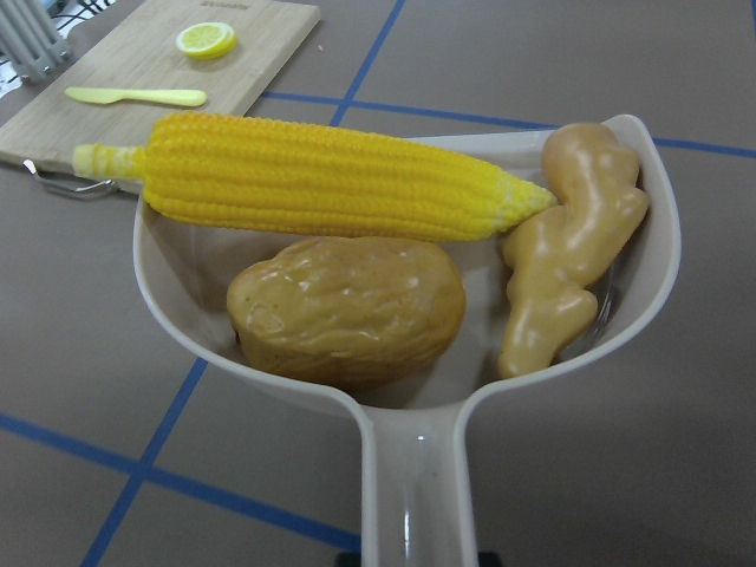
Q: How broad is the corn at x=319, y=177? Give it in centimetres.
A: approx. 4.3 centimetres
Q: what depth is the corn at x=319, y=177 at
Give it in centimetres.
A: approx. 21.1 centimetres
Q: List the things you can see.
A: corn, potato-like item, ginger-like piece, pale scoop, cutting board, lemon slices, yellow knife
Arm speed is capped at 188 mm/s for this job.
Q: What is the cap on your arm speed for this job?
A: My arm speed is capped at 188 mm/s.
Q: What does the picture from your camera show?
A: A pale scoop-like holder contains what look like a toy ear of corn, a brown potato-like item and a knobbly ginger-like piece, with a wooden cutting board behind on a dark surface marked with blue lines.
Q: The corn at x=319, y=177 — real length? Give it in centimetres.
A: approx. 20.0 centimetres
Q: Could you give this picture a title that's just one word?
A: Groceries
